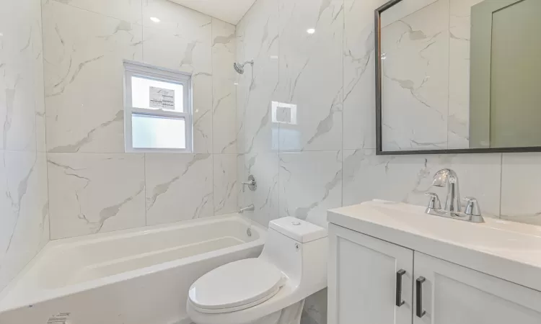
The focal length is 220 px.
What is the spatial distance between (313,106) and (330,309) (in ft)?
3.83

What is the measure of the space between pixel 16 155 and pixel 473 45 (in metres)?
2.26

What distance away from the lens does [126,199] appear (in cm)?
197

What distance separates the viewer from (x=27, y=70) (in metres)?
1.38

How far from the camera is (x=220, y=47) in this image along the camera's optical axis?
2408mm

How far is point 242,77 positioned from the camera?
2398 mm

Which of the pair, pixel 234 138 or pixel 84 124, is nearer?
pixel 84 124

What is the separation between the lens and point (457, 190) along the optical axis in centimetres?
84

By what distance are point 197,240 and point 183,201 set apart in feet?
1.34

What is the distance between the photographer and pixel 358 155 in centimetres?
125

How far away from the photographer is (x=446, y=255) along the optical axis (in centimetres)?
58

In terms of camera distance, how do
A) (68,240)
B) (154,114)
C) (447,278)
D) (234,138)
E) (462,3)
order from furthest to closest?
(234,138)
(154,114)
(68,240)
(462,3)
(447,278)

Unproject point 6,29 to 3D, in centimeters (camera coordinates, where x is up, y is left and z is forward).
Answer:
(69, 137, 116)

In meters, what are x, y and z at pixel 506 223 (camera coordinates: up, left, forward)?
(-0.21, -0.79, 0.74)

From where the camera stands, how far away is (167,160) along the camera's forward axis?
2.15 meters

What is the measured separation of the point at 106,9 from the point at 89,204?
1.63 m

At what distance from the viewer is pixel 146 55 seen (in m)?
2.02

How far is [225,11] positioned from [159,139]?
1456 mm

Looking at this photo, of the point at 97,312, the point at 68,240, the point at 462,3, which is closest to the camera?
the point at 462,3

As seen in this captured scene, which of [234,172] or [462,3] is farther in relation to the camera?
[234,172]

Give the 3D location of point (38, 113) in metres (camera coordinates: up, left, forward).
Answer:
(0.35, 1.65, 1.58)

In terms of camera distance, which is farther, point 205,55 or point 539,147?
point 205,55

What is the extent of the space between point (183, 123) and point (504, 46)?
7.57 feet
